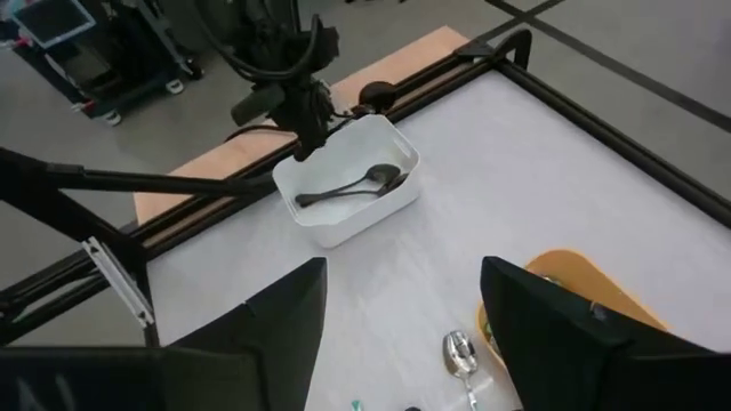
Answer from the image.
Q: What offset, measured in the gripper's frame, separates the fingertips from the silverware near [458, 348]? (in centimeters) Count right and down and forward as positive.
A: [+9.5, +24.8, +24.5]
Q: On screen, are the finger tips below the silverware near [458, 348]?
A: no
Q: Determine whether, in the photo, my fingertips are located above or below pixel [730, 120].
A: below
